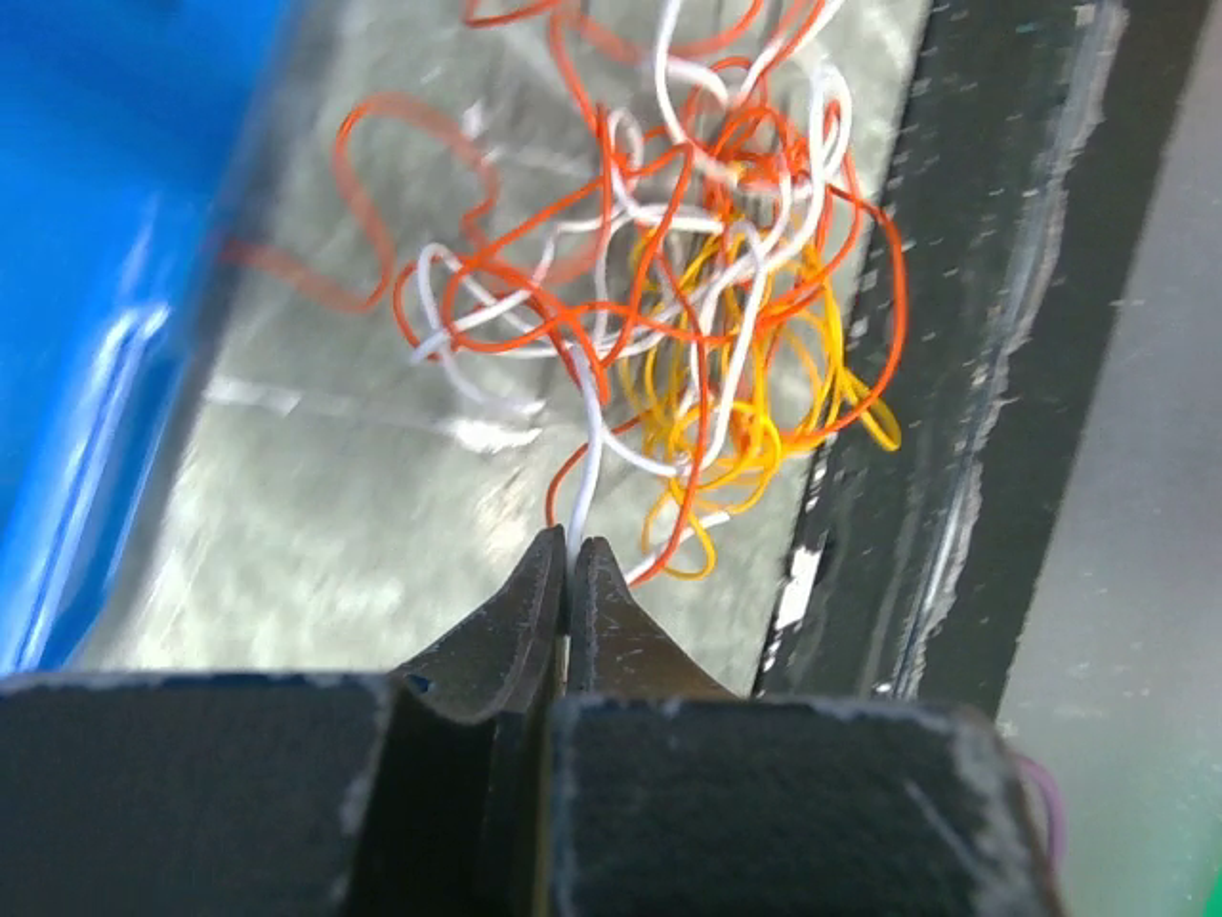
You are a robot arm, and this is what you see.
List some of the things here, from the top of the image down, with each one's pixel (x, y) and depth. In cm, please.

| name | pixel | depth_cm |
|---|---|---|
| blue plastic bin | [121, 121] | 11.7 |
| orange string | [755, 138] | 22.7 |
| yellow string | [655, 384] | 23.3 |

